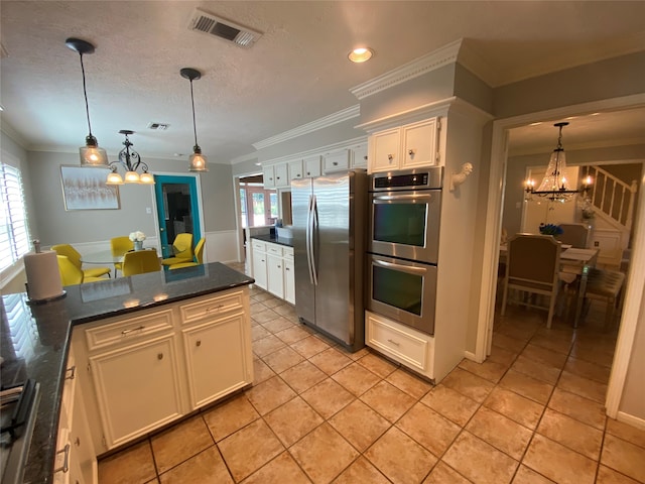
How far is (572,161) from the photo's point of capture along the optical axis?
188 inches

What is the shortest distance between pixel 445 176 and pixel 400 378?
67.0 inches

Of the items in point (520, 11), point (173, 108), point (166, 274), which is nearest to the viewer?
point (520, 11)

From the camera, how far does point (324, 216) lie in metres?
2.71

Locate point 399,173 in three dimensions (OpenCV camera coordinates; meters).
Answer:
(0.63, -0.55, 2.22)

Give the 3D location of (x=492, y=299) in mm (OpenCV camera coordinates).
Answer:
(1556, 531, 2510)

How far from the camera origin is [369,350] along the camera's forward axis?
2.78 meters

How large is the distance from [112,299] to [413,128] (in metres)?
2.38

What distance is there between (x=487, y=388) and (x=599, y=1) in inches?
99.7

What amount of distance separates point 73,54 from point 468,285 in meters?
3.48

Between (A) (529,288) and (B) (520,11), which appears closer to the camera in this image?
(B) (520,11)

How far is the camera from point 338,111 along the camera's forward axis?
3.09 meters

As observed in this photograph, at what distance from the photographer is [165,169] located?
226 inches

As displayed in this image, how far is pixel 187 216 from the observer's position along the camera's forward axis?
6.20m

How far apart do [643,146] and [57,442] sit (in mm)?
6892

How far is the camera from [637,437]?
176 centimetres

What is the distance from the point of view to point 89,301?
163 centimetres

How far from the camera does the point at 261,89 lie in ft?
8.03

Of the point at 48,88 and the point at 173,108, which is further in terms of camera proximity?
the point at 173,108

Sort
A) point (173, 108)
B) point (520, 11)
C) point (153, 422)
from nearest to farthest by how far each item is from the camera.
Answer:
point (520, 11)
point (153, 422)
point (173, 108)

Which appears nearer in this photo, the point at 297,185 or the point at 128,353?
the point at 128,353

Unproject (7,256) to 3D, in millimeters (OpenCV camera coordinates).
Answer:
(-3358, 156, 2920)

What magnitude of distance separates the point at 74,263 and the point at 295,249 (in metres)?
2.85
